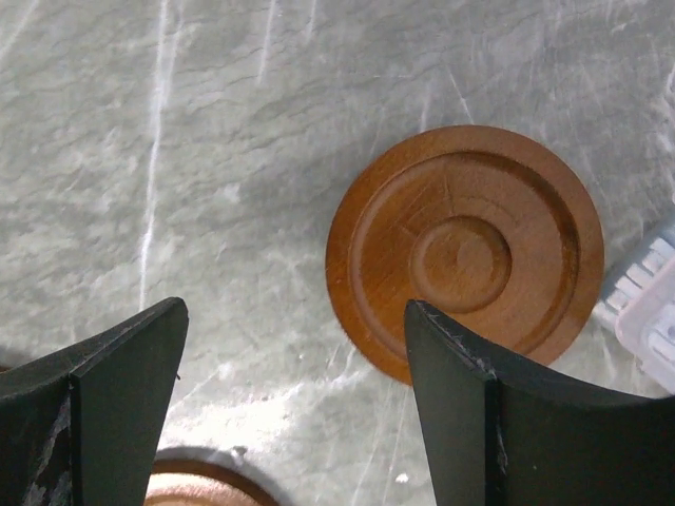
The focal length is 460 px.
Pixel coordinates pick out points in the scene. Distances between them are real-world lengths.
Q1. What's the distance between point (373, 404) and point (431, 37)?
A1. Around 157mm.

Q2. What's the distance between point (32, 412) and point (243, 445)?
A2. Around 158mm.

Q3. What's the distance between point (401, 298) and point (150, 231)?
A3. Around 112mm.

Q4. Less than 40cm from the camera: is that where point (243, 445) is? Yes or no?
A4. Yes.

